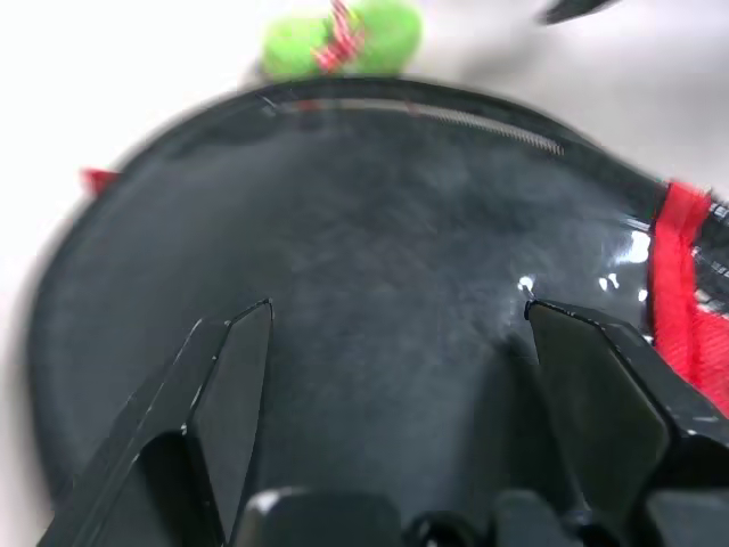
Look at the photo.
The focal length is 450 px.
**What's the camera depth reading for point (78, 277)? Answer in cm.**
11.9

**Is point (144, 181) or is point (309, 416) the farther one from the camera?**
point (144, 181)

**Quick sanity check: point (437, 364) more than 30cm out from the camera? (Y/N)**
N

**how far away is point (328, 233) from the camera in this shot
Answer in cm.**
13.1

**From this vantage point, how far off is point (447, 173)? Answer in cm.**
14.3

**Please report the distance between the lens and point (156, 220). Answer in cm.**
13.6

